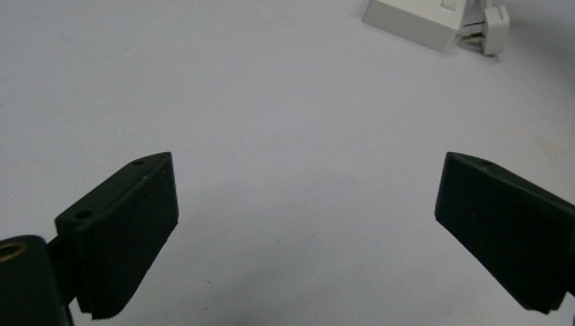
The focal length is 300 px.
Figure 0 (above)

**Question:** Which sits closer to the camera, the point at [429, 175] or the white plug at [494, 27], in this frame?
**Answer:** the point at [429, 175]

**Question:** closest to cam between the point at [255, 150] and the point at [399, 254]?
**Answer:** the point at [399, 254]

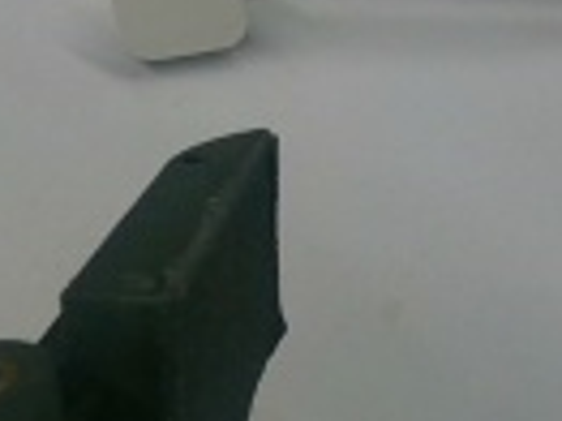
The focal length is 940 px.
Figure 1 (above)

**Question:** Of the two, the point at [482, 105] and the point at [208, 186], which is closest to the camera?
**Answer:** the point at [208, 186]

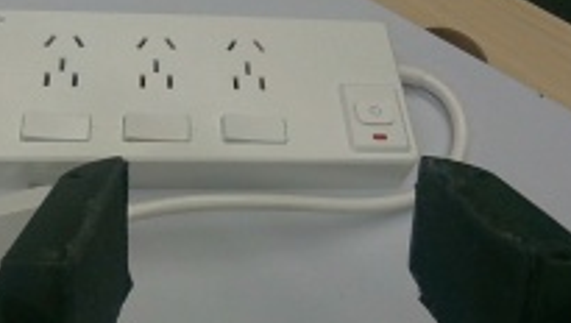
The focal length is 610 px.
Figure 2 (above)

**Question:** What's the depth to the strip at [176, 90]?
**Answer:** 0.281 m

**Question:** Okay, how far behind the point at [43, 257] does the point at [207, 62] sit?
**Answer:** 0.225 m

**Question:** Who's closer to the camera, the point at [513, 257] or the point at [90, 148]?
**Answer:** the point at [513, 257]

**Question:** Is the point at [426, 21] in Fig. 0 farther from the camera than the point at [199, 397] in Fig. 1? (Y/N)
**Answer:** Y

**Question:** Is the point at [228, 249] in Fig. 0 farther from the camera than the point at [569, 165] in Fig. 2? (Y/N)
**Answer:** N

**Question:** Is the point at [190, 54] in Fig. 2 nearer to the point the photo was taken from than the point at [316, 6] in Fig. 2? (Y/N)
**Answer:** Y

